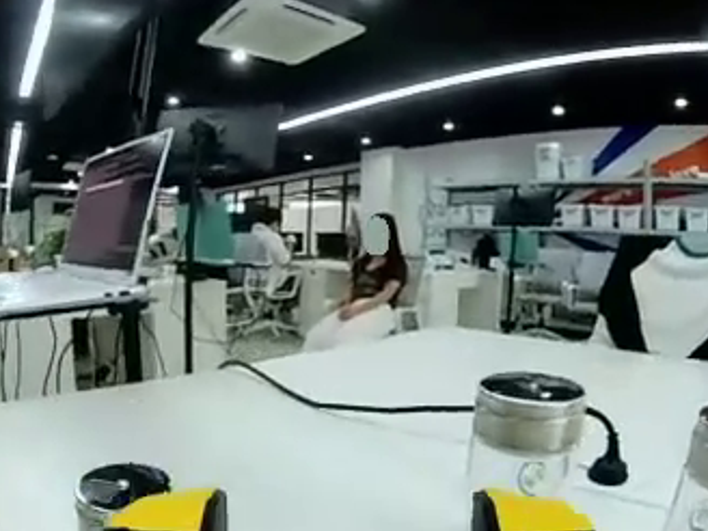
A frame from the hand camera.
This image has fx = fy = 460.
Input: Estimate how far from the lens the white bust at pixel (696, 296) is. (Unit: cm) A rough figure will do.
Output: That's 77 centimetres.
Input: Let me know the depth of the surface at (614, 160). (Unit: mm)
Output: Roughly 4435 millimetres.
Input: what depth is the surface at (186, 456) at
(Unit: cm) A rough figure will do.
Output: It's 35 centimetres away.
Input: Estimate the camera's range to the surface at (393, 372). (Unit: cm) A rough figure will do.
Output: 66 centimetres, roughly.
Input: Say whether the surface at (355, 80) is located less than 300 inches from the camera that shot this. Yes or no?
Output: Yes
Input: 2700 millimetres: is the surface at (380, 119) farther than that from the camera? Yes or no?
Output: Yes
